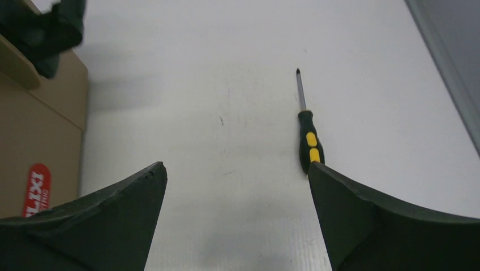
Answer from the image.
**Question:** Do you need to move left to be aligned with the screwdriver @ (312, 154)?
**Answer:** no

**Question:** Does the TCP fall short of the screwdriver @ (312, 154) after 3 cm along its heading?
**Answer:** yes

